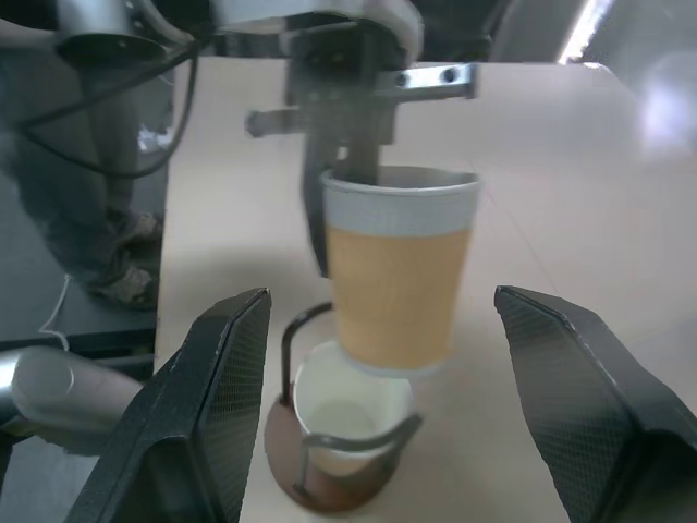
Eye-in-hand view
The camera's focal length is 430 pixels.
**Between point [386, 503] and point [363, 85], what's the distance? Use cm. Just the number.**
27.5

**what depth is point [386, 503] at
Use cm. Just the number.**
30.3

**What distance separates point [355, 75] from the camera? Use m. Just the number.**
0.180

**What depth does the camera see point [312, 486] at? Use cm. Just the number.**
29.9

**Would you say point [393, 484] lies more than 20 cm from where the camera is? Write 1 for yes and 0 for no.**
1

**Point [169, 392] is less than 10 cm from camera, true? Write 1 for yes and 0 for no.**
1

